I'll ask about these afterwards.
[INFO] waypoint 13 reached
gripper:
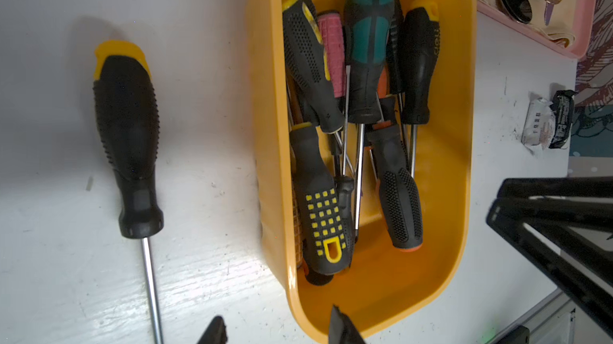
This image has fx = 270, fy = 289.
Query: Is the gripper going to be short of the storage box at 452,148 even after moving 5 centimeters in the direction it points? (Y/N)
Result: Y.
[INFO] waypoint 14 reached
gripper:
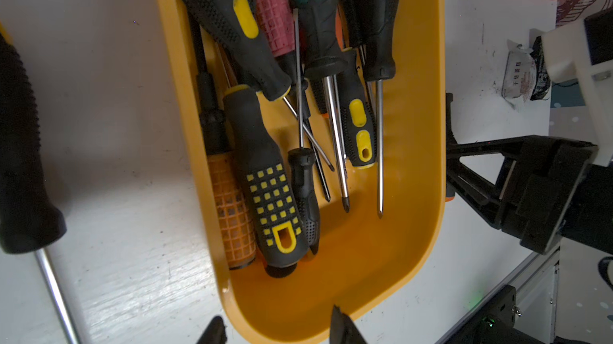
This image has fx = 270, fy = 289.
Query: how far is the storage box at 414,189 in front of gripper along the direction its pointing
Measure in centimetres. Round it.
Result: About 10 centimeters along the axis.
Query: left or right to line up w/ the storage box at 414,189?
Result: I'm going with right.
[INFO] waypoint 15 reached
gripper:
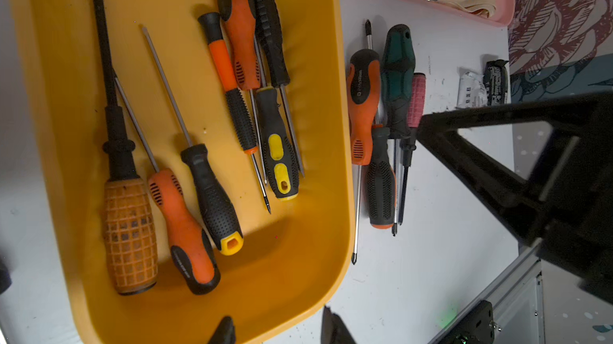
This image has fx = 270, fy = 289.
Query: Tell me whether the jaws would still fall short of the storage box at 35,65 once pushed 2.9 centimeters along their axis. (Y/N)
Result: Y.
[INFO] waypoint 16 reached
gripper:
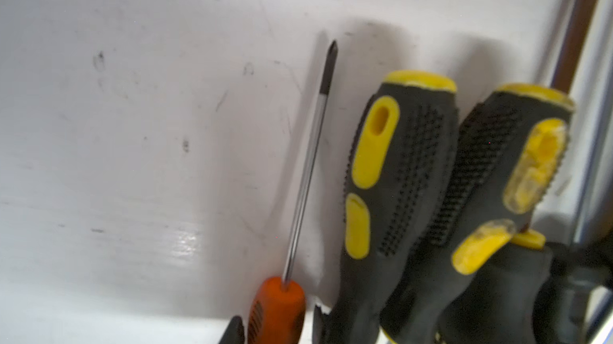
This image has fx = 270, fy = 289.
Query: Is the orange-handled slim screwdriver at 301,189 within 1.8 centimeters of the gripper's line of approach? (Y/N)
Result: N.
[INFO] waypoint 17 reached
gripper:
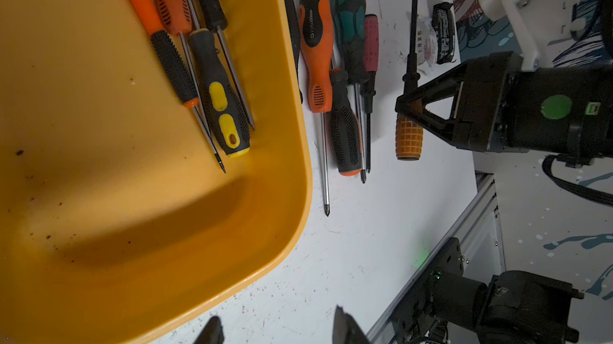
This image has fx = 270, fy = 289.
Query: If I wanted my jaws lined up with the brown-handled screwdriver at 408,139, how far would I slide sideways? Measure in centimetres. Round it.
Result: Around 13 centimeters right.
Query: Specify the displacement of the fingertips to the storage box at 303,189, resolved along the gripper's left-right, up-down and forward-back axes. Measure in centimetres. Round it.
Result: 2 centimeters right, 0 centimeters up and 9 centimeters forward in the gripper frame.
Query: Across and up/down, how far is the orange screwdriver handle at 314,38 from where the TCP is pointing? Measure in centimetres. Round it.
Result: Translate 3 centimeters right and 8 centimeters up.
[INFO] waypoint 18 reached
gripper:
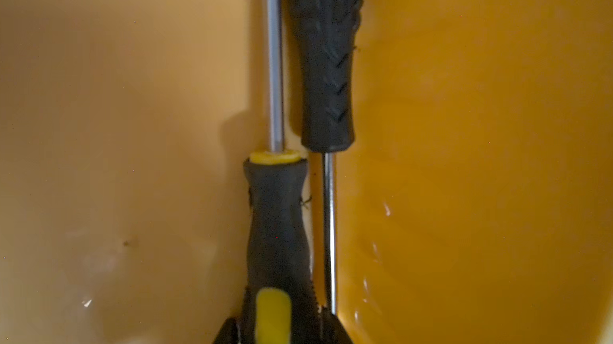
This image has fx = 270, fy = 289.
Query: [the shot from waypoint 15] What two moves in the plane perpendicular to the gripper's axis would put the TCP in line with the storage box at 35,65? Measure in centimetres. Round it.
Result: Just 9 centimeters left and 8 centimeters up.
